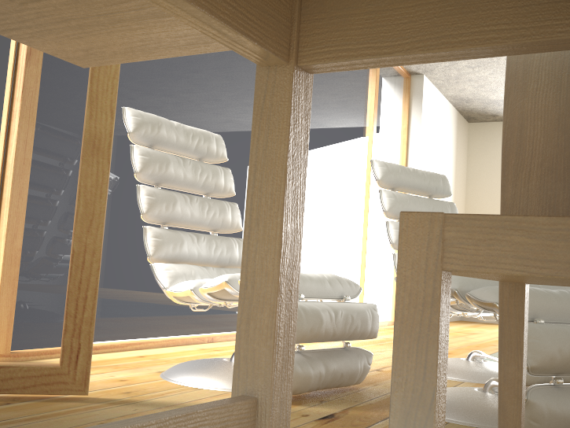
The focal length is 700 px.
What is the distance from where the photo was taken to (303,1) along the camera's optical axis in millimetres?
847

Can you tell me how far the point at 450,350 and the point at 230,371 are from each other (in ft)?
7.57

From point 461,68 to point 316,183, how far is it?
8.14ft

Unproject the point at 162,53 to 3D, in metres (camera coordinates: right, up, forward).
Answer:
(-0.20, 0.26, 1.13)

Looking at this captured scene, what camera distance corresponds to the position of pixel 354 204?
563 centimetres

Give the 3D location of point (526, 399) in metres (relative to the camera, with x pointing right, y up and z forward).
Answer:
(0.59, -0.45, 1.72)

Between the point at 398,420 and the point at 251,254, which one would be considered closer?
the point at 398,420

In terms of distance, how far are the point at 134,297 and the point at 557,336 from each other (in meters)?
1.95

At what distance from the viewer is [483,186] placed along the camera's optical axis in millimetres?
8561

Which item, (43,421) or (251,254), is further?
(43,421)

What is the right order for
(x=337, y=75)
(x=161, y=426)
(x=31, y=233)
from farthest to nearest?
1. (x=337, y=75)
2. (x=31, y=233)
3. (x=161, y=426)

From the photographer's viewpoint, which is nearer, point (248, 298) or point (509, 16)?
point (509, 16)

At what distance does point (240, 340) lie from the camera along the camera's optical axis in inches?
32.6

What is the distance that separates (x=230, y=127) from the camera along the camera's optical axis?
3.88m

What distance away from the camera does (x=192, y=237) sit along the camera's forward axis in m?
2.60

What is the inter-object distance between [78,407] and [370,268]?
4386mm

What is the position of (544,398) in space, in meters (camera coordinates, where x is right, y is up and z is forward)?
(0.64, -0.46, 1.74)

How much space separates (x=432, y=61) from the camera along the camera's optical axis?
0.79 metres

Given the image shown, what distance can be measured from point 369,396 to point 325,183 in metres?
2.88

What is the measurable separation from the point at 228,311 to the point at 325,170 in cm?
158

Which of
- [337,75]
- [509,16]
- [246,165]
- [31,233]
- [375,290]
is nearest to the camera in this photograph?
[509,16]

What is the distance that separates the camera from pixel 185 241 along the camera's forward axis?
2554 mm

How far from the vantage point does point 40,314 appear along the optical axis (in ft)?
6.21
